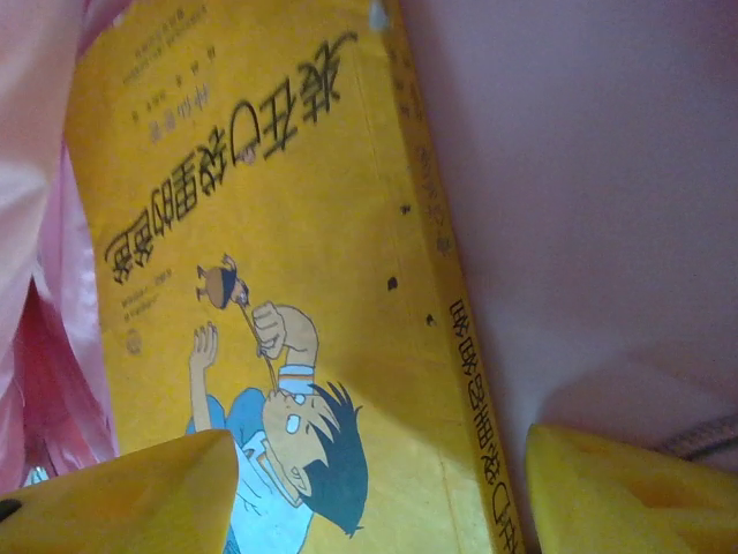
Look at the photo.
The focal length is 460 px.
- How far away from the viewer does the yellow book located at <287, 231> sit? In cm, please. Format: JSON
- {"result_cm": 11.0}
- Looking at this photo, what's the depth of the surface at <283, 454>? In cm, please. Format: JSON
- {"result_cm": 11.7}
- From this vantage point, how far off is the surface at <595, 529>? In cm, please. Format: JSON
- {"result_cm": 6.4}
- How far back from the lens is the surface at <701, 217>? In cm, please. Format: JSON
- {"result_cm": 7.4}
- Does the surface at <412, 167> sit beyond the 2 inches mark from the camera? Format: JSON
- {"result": true}
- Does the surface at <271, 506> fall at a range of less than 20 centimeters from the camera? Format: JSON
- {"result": true}
